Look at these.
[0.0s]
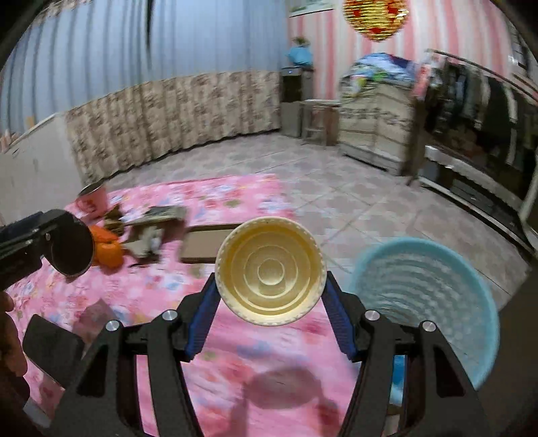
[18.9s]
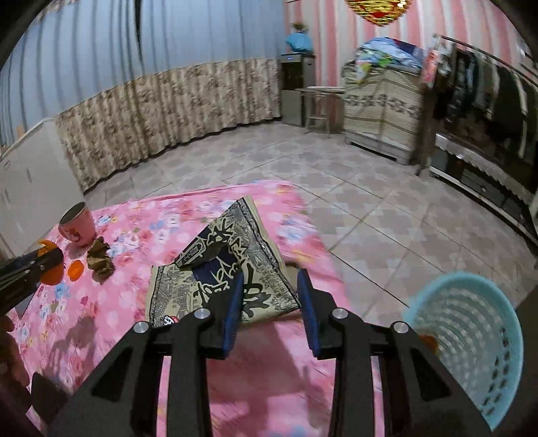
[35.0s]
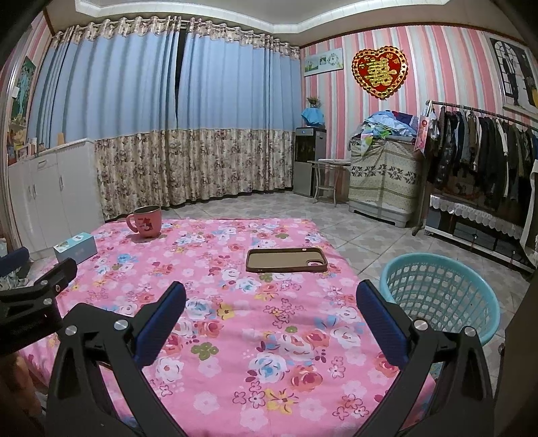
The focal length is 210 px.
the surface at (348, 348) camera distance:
7.7 inches
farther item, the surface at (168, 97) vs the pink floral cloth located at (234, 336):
the surface at (168, 97)
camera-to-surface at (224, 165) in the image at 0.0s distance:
72.7 inches
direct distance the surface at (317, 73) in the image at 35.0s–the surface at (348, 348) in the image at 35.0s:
138.3 inches
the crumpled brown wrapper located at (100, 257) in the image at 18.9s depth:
9.8 inches
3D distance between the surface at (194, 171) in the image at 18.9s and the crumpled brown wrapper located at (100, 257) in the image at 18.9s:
58.0 inches
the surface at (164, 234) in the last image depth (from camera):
19.5 inches
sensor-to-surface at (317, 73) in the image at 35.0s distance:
103.1 inches
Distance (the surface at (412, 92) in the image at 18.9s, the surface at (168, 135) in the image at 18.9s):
97.6 inches
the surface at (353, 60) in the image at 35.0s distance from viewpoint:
81.7 inches
